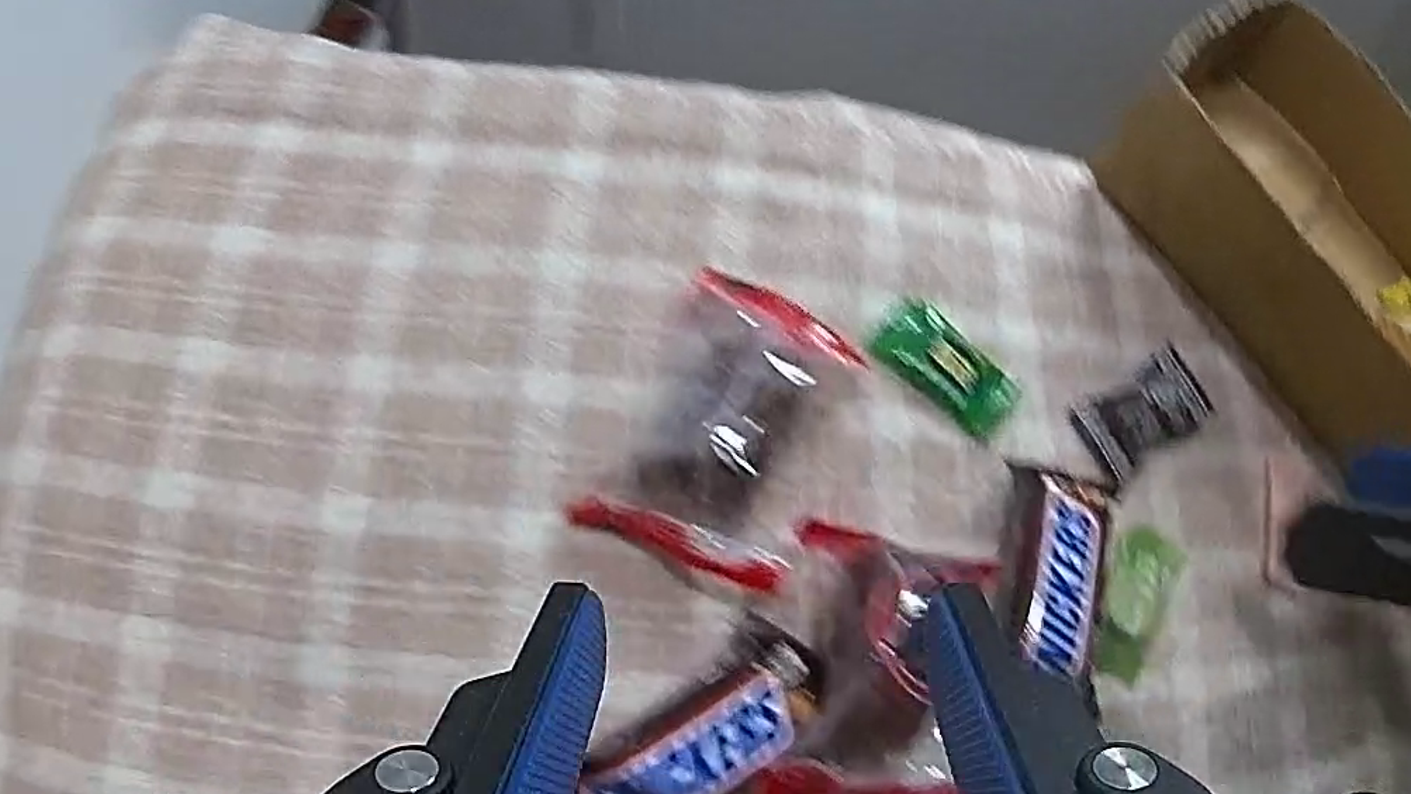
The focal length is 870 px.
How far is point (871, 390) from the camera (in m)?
0.245
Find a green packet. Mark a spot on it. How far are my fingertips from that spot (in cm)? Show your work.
Where the fingertips would meet: pixel (765, 606), depth ≈ 13.1 cm
Green packet: pixel (919, 344), depth ≈ 25.0 cm
Ahead = object depth - fingertip depth = 25.0 - 13.1 = 11.9 cm
Right of the fingertips ≈ 4.5 cm
Down from the fingertips ≈ -4.5 cm
Distance = √(ahead² + right² + down²) = √(11.9² + 4.5² + (-4.5)²) = 13.5 cm
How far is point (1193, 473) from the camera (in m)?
0.263
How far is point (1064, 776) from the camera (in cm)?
7.7
